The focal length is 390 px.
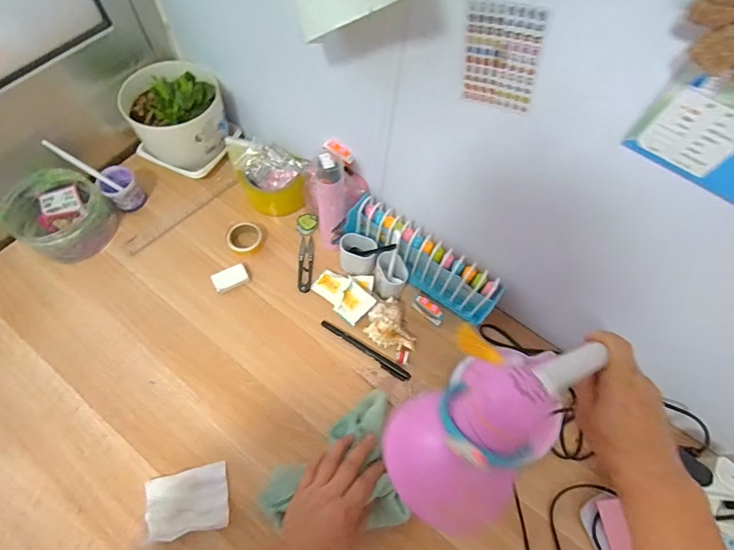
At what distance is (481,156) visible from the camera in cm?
46.2

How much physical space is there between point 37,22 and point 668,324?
44.33 inches

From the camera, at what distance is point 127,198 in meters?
0.589

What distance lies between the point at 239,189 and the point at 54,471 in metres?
0.444

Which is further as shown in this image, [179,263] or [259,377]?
[179,263]

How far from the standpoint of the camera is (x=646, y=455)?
320 millimetres

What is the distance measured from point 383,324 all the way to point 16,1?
0.815 metres

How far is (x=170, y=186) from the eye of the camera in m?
0.637

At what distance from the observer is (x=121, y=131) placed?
657 mm

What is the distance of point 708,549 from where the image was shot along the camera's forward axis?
27.3 cm

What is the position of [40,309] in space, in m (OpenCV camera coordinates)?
(-0.457, 0.048, 0.552)

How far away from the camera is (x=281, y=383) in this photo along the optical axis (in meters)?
0.521

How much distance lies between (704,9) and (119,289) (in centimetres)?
66.1

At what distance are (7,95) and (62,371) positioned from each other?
1.152ft

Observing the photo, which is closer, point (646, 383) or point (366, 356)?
point (646, 383)

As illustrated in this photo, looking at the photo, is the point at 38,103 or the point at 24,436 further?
the point at 38,103

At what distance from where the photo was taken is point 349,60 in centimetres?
41.1

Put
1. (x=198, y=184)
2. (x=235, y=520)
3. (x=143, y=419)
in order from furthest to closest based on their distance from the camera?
(x=198, y=184)
(x=143, y=419)
(x=235, y=520)

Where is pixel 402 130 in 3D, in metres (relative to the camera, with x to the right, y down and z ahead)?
(0.040, -0.165, 0.451)

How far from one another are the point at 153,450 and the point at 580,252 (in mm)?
590

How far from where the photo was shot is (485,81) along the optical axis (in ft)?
1.096

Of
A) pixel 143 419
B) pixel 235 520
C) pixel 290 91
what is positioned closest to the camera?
pixel 235 520

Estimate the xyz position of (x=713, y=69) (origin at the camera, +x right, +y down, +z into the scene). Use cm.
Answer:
(19.4, -11.5, 22.0)
